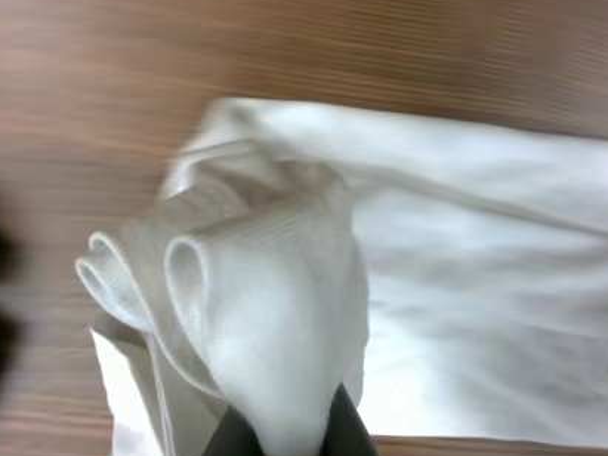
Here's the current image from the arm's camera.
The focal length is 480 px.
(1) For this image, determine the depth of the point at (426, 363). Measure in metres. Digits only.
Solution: 0.251
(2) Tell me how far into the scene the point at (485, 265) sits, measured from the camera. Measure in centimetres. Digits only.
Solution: 23.4
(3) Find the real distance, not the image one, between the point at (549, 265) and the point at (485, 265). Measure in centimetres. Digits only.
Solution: 3.4
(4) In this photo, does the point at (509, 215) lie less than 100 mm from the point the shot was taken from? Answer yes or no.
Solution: no
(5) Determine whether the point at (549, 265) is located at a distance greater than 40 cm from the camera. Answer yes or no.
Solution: no
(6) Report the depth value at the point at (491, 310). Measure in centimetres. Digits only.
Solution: 24.4
